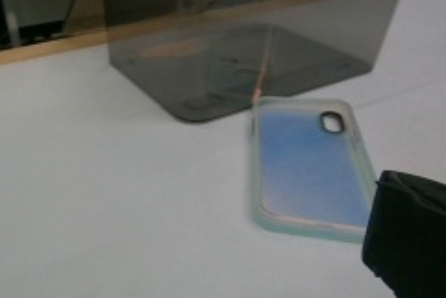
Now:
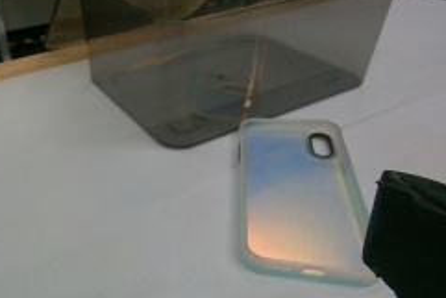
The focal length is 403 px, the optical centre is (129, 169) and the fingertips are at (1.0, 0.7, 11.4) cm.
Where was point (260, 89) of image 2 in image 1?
[272, 73]
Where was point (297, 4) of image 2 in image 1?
out of view
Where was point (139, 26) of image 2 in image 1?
[160, 14]
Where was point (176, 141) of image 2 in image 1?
[193, 116]
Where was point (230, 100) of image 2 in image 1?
[244, 82]
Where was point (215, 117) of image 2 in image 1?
[231, 95]
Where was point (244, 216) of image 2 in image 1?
[258, 180]
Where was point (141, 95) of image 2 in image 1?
[160, 73]
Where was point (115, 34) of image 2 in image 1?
[135, 21]
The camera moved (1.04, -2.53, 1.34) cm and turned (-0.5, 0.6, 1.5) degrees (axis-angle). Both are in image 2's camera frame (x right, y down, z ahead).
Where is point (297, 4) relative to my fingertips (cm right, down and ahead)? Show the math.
Same point in image 1: out of view, so can't triangulate
Estimated depth ≈ 28.5 cm
Right of the camera = (x − centre x) × depth ÷ focal length = (297 − 129) × 28.5 ÷ 403 = 11.9 cm
Down from the camera = (y − centre y) × depth ÷ focal length = (4 − 169) × 28.5 ÷ 403 = -11.7 cm
From the fingertips = (right, down, depth) − fingertips = (11.9, -11.7, 28.5) − (1.0, 0.7, 11.4) = (10.9, -12.4, 17.1) cm
Between the fingers? no
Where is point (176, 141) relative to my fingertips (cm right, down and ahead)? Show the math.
Same point in image 1: (193, 116)
Lens distortion: small
With the camera's turn undone = (193, 116) rotated by (0.5, -0.6, -1.5) degrees = (187, 111)
Parallax in y = 111 − 141 = -30 px
Pixels from centre = 111 − 169 = -58 px
Depth = (focal length × move down − pixels from centre × move ahead) ÷ parallax = (403 × (-2.53) − (-58) × 1.34) ÷ (-30) = (-1019.59 − (-77.72)) ÷ (-30) = -941.87 ÷ (-30) = 31.4 cm
Right of the camera = (x − centre x) × depth ÷ focal length = (176 − 129) × 31.4 ÷ 403 = 3.7 cm
Down from the camera = (y − centre y) × depth ÷ focal length = (141 − 169) × 31.4 ÷ 403 = -2.2 cm
From the fingertips = (right, down, depth) − fingertips = (3.7, -2.2, 31.4) − (1.0, 0.7, 11.4) = (2.7, -2.9, 20.0) cm
Between the fingers? no
